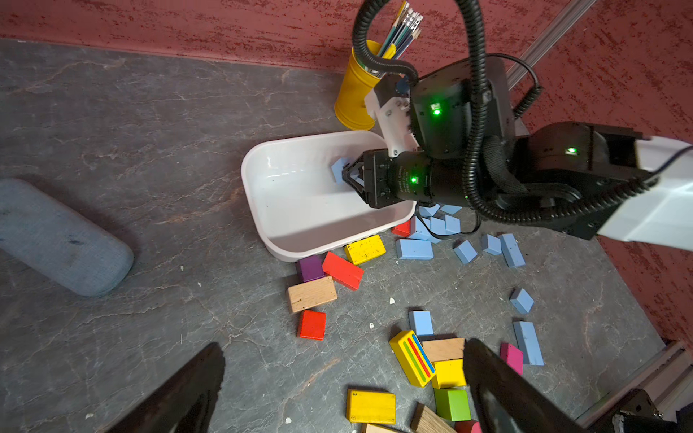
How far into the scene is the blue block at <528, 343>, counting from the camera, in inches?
The depth is 15.5 in.
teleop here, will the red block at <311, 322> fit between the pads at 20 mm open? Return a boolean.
False
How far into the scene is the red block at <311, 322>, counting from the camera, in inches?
Roughly 11.7 in.
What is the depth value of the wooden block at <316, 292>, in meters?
Somewhere near 0.312 m.
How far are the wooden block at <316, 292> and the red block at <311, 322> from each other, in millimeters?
Somewhere around 34 mm.
